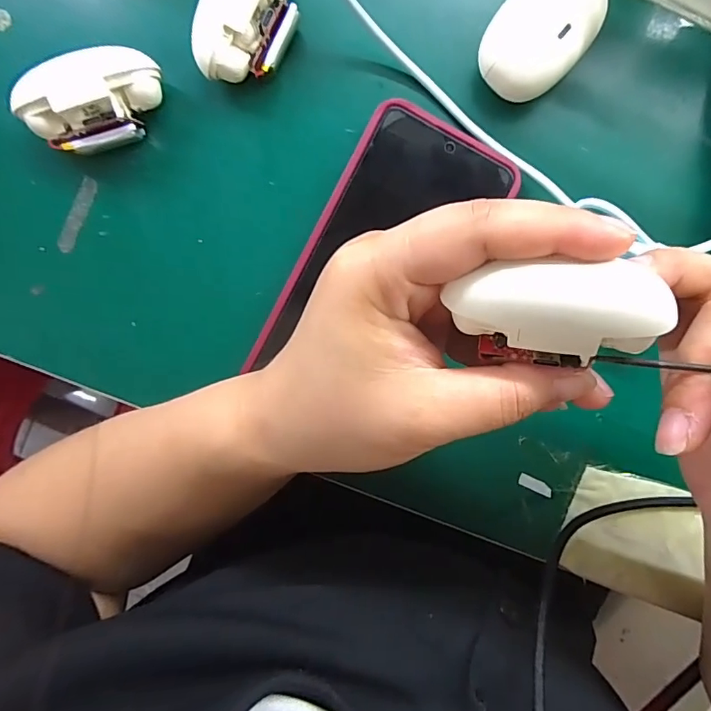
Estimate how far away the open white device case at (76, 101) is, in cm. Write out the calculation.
Edges: (8, 100), (162, 100)
Real size ≈ 7.3 cm
Size in the image = 162 - 8 = 154 px
Focal length ≈ 480 px
Depth = focal length * real size / size in the image = 480 * 7.3 / 154 = 22.8 cm
